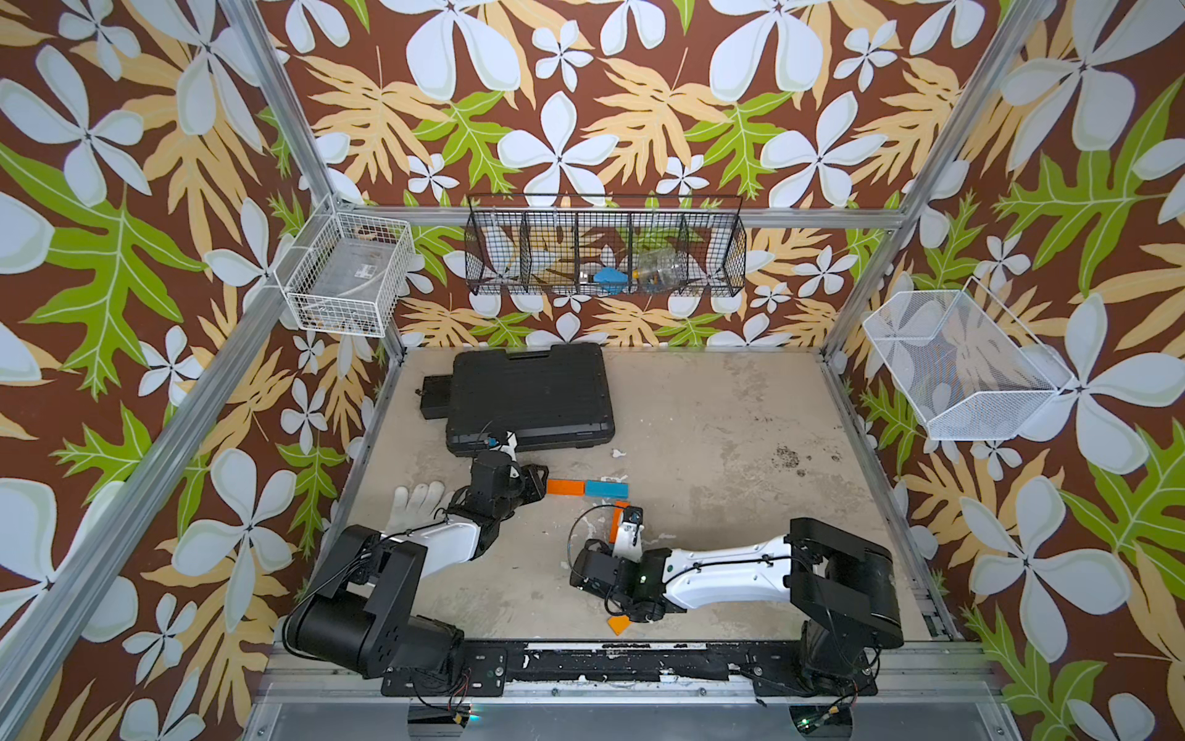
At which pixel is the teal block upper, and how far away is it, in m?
(595, 488), 0.979 m
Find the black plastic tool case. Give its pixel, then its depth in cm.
(560, 398), 102.9 cm
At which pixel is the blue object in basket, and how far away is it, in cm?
(613, 279), 97.1 cm
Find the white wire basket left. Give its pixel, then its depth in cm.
(343, 273), 86.3 cm
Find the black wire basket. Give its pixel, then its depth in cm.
(551, 243), 98.2 cm
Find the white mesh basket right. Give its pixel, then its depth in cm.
(971, 372), 80.0 cm
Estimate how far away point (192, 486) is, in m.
0.613
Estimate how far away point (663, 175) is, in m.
0.907
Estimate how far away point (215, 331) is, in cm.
65.7
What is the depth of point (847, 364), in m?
1.214
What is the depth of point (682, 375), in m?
1.191
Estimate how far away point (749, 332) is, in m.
1.234
